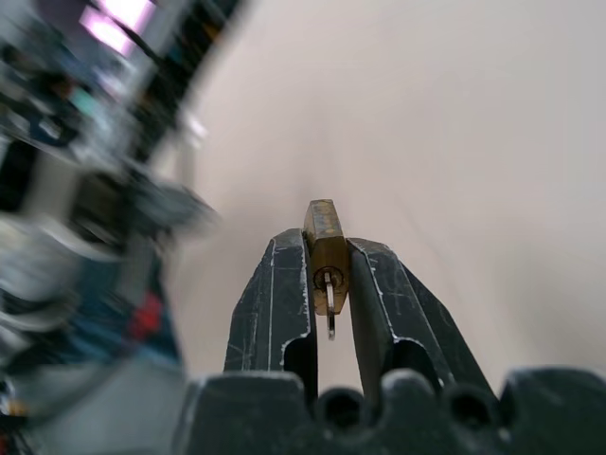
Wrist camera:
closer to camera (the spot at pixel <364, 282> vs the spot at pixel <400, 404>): spot at pixel <400, 404>
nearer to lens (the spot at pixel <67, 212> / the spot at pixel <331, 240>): spot at pixel <331, 240>
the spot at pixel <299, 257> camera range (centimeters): 8.1
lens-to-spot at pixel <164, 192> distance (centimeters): 22.7
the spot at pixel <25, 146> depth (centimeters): 20.3
